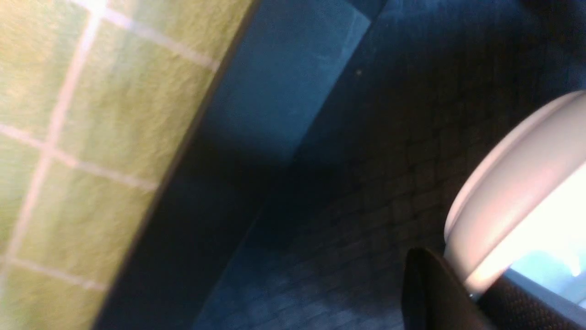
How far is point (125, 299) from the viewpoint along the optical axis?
10.6cm

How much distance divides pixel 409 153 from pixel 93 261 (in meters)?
0.099

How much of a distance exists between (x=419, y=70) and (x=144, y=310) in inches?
3.84

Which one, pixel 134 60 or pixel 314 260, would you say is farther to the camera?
pixel 314 260

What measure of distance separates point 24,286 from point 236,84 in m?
0.088

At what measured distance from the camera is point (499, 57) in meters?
0.117

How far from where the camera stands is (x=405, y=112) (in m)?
0.118

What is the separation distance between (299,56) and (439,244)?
9.0cm

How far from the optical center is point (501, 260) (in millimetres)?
90

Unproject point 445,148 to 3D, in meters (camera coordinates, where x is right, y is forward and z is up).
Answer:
(0.046, 0.127, 0.007)

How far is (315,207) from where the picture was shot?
0.414ft

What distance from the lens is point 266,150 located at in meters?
0.097

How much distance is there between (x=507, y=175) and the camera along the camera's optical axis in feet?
0.300

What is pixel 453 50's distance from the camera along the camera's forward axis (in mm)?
113

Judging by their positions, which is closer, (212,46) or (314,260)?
(212,46)

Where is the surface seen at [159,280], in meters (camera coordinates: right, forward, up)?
(-0.035, 0.106, -0.028)

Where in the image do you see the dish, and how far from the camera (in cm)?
[513,193], 8.9 cm
